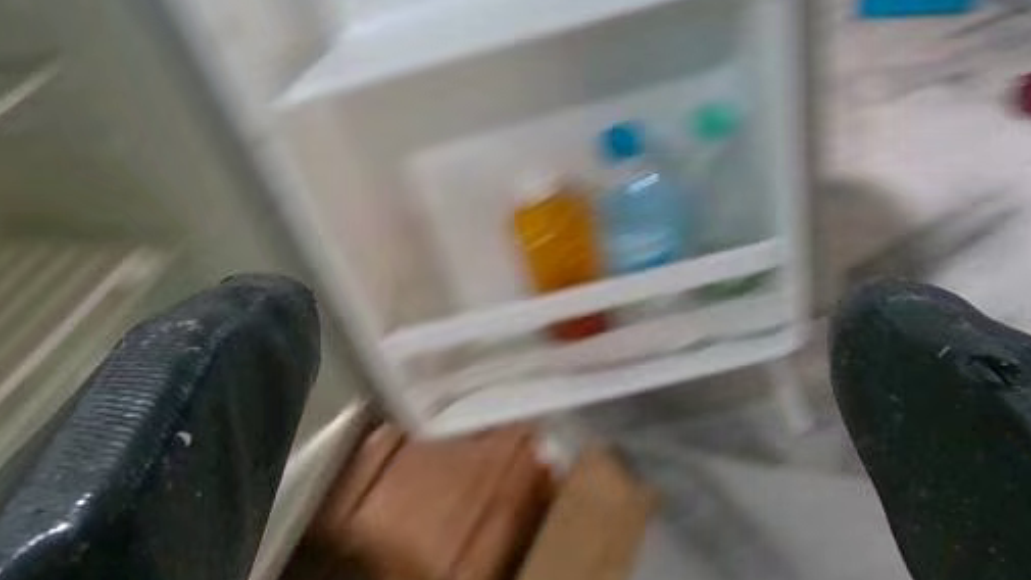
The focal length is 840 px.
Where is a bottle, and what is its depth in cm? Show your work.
Position in the image: (644, 205)
Edges: (644, 131), (644, 268)
Size in pixels = 268 - 131 = 137 px
Real size: about 10.4 cm
Depth = focal length * real size / size in pixels = 840 * 10.4 / 137 = 63.8 cm
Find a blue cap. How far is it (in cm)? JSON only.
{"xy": [621, 139], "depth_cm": 59.5}
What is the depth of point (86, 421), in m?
0.063
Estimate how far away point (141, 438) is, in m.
0.063
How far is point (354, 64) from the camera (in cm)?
53.9
